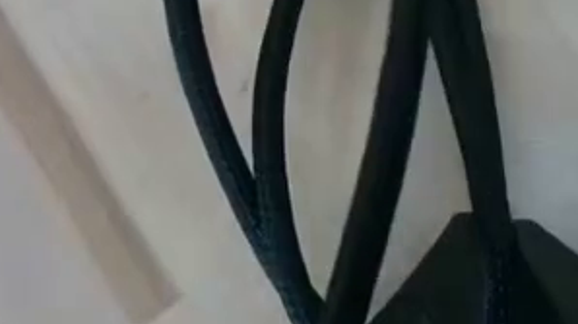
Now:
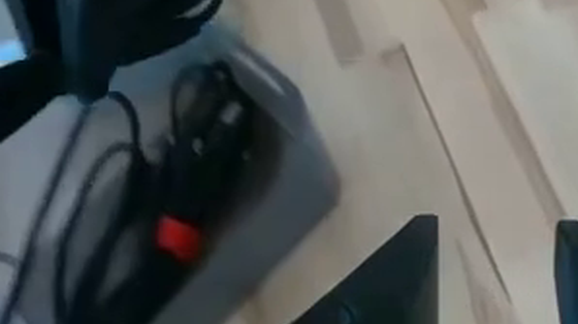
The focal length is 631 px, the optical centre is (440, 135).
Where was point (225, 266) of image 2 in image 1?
out of view
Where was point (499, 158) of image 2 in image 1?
out of view
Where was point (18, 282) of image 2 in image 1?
out of view
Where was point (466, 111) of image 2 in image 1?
out of view
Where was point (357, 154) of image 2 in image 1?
out of view
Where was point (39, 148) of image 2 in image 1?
out of view
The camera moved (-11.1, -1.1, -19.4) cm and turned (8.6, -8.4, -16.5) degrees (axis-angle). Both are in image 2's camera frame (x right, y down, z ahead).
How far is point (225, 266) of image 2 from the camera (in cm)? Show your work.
In image 1: out of view, so can't triangulate
Depth by eye: about 34.1 cm
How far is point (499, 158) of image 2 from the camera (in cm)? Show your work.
In image 1: out of view, so can't triangulate
Depth by eye: about 34.4 cm
